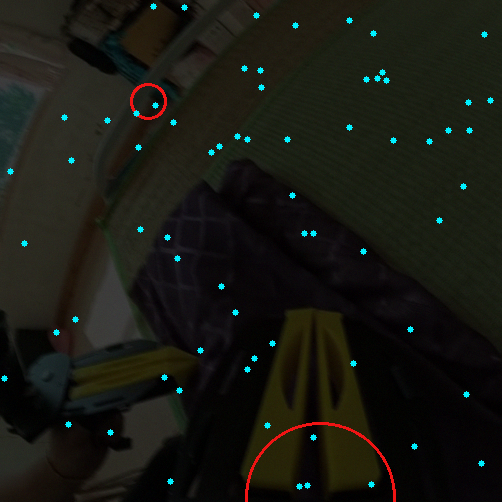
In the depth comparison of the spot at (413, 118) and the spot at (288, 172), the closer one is the spot at (413, 118).
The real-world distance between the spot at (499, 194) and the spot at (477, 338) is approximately 3.7 in.
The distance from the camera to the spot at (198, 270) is 7.7 in.
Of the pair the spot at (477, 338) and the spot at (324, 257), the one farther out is the spot at (324, 257).
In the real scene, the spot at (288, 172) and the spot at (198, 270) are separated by 4.6 in, point to point.
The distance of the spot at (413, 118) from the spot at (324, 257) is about 5.3 in.
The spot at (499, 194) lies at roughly 4.8 in from the camera.
